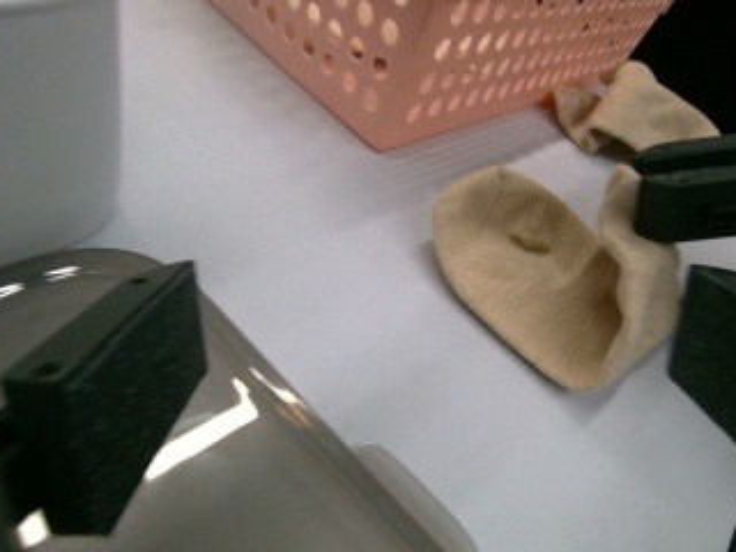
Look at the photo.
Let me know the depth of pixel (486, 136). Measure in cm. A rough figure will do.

The z-distance from the camera to pixel (486, 136) is 28 centimeters.

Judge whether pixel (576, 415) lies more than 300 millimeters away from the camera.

no

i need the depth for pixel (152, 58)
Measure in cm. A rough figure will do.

From where the picture was taken, pixel (152, 58) is about 24 centimeters away.

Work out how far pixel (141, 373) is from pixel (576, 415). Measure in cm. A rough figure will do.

Pixel (576, 415) lies at a distance from pixel (141, 373) of about 15 centimeters.

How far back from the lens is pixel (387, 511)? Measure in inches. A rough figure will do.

From the viewpoint of this photo, pixel (387, 511) is 5 inches away.

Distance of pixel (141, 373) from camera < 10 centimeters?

yes

